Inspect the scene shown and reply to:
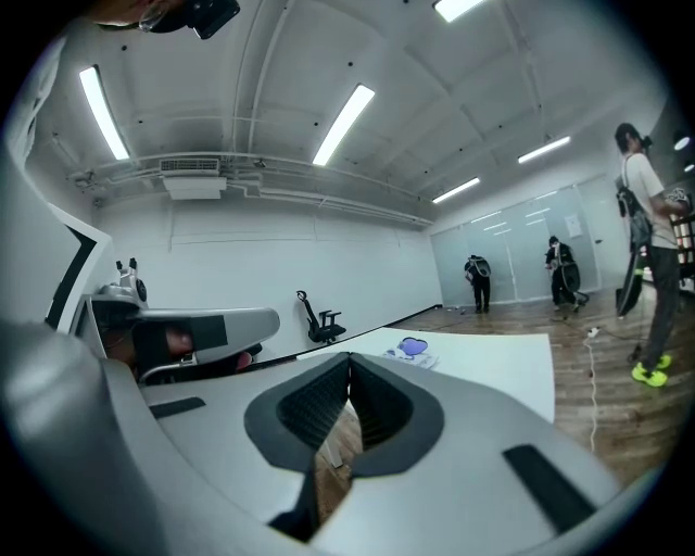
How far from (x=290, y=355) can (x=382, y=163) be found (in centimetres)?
410.8

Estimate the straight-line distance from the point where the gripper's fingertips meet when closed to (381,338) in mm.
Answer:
820

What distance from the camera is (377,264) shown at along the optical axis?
148.98 inches

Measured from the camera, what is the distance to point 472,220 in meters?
3.68

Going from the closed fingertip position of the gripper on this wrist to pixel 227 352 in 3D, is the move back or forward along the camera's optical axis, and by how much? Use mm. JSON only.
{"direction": "back", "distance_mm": 20}

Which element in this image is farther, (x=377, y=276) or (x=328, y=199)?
(x=377, y=276)

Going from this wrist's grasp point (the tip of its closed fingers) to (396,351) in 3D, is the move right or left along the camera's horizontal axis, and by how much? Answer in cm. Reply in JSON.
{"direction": "right", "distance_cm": 17.5}

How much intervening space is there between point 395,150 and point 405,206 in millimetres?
1934

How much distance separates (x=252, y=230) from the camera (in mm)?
2557

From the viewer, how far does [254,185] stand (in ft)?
7.02

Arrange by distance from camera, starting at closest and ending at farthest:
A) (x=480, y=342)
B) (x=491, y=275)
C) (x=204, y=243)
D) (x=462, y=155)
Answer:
(x=480, y=342) < (x=204, y=243) < (x=462, y=155) < (x=491, y=275)

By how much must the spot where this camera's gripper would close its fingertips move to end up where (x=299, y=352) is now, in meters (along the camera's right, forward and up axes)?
(-0.842, 2.483, -1.255)

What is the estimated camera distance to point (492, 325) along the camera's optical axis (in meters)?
2.21

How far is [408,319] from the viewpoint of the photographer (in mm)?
3949

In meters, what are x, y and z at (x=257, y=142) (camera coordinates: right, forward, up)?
(-1.498, 2.054, 2.194)

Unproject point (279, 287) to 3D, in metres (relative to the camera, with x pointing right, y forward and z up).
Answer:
(-1.168, 2.640, -0.192)

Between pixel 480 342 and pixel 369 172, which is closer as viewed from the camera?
pixel 480 342

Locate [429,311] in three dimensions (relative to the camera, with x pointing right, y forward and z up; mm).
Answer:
(2334, 4426, -1025)

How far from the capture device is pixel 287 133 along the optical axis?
203.5 centimetres

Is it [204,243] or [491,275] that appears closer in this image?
[204,243]

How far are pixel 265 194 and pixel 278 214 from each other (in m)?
0.54

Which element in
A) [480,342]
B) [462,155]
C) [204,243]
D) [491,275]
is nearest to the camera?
[480,342]

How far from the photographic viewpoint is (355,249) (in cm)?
355.5

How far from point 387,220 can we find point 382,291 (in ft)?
6.42

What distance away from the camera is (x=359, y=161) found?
3124 mm

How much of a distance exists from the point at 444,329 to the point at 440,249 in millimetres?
2822

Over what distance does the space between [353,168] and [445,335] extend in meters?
3.72
